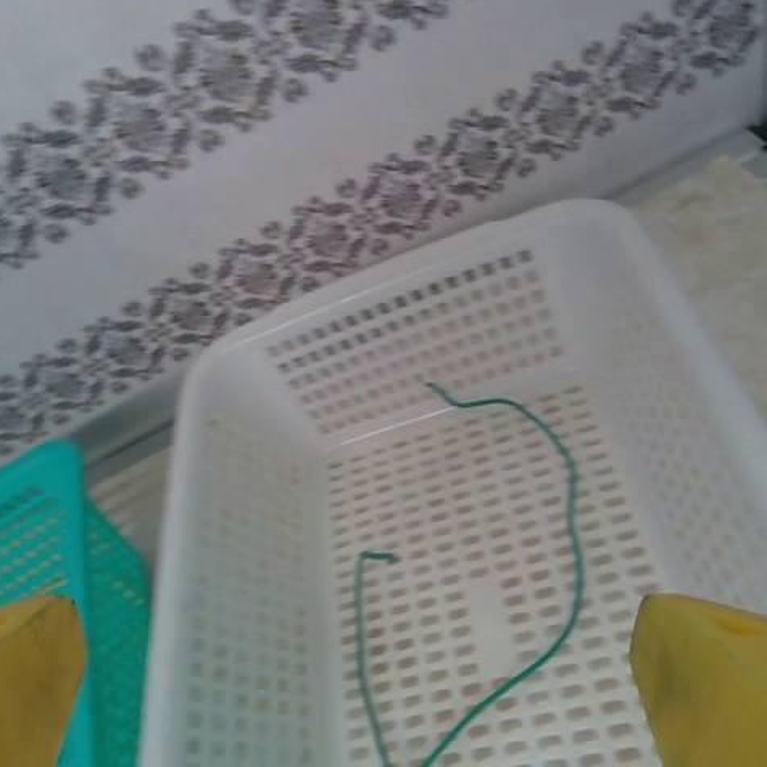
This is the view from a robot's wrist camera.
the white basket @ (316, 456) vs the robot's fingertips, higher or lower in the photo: higher
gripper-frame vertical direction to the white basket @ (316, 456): down
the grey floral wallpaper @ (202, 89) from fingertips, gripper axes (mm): 88 left, 69 up, 338 forward
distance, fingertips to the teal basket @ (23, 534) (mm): 410
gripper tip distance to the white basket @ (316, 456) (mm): 331
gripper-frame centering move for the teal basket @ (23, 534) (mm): 225 left, 204 down
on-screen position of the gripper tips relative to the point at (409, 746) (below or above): above
